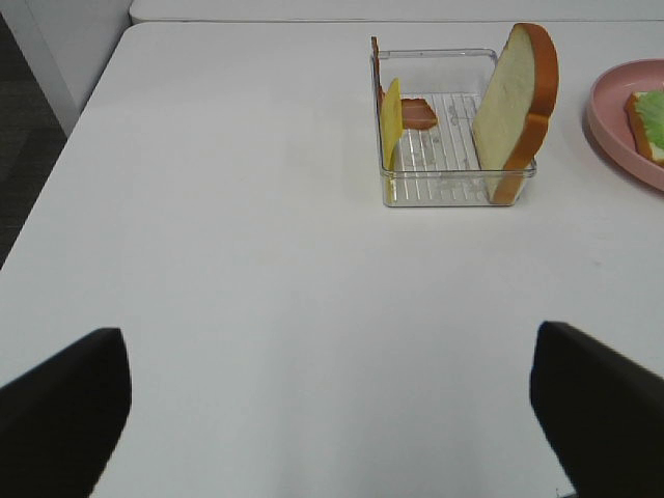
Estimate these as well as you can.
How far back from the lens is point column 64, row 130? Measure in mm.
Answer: 602 mm.
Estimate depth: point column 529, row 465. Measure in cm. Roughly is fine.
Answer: 33 cm.
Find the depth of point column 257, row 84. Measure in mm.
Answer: 602 mm.
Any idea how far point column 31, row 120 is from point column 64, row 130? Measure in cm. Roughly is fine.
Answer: 134 cm.
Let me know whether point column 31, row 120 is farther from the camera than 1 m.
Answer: Yep.
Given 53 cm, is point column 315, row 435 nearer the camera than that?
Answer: Yep.
